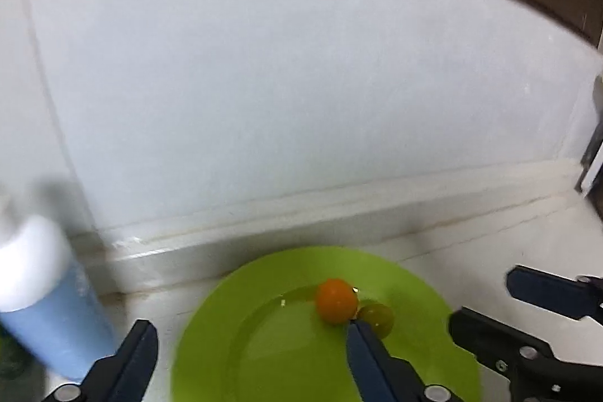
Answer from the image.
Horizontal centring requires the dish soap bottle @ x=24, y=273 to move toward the right.
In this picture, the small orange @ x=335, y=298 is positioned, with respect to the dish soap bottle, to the right.
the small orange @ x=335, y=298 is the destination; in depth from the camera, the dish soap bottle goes farther
